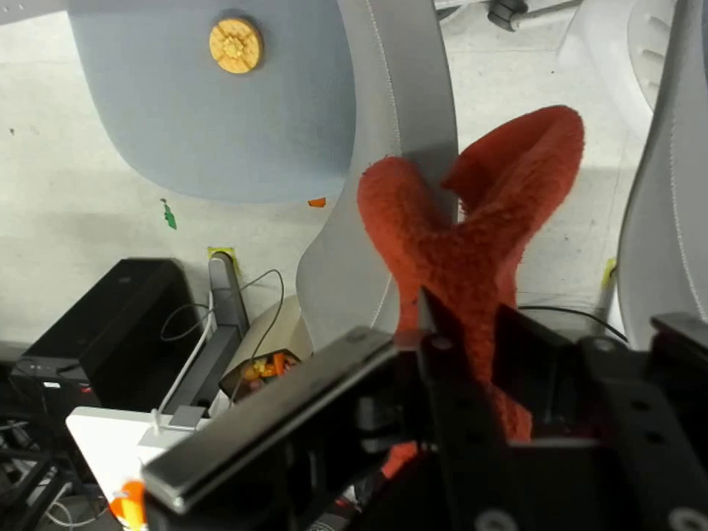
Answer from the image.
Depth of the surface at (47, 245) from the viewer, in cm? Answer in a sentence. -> The surface at (47, 245) appears at a camera distance of 168.4 centimetres.
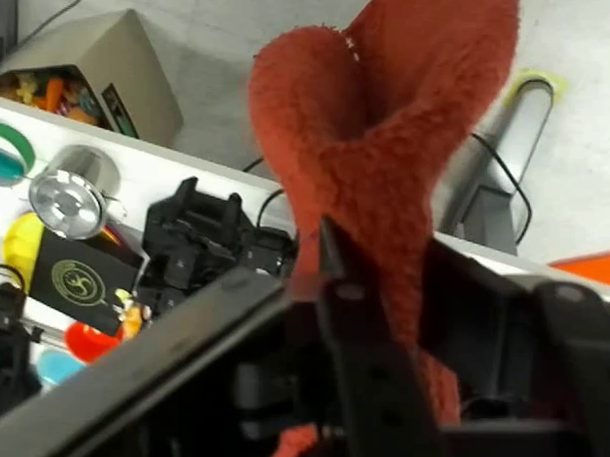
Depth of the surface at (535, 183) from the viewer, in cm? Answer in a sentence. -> The surface at (535, 183) appears at a camera distance of 152.1 centimetres.
